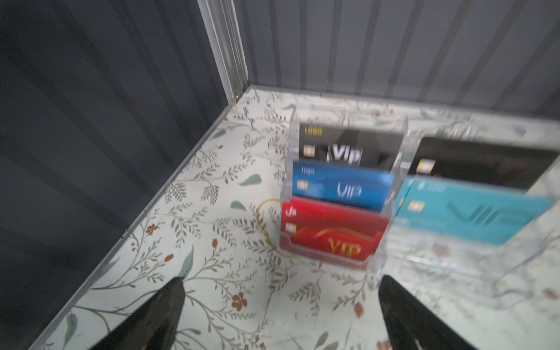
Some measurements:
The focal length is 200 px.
The camera's distance to the spot at (251, 113) comes out to 36.3cm.
Measured from the camera, the farther of the spot at (374, 290) and the spot at (117, 262) is the spot at (117, 262).
Along the camera's viewing axis, the spot at (513, 64) is 29.0cm out.
Straight-line distance, the spot at (211, 280) to the spot at (117, 262): 11.2cm.
The camera is separated from the spot at (432, 237) by 20.4cm.
In this image, the depth of the spot at (211, 280) is roughly 19.8cm.
Seen from the camera, the spot at (430, 54) lies at a depth of 31.5cm.
